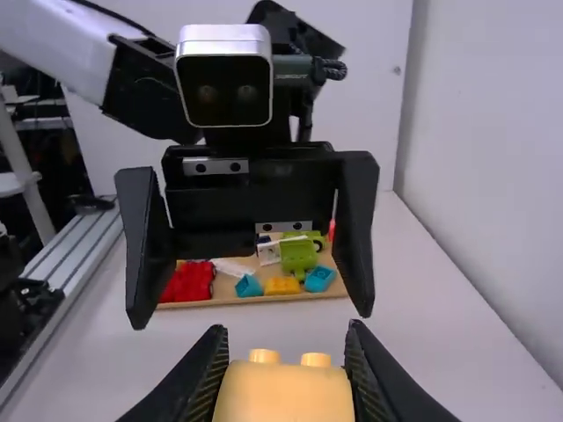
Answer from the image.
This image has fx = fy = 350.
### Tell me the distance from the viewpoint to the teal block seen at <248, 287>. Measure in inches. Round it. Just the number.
22

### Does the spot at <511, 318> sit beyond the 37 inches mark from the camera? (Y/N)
N

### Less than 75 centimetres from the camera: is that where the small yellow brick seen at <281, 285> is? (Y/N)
Y

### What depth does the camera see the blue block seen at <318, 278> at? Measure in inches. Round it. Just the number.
23

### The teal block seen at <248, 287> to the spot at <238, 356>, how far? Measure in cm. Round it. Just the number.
12

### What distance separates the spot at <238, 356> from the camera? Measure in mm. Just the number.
474

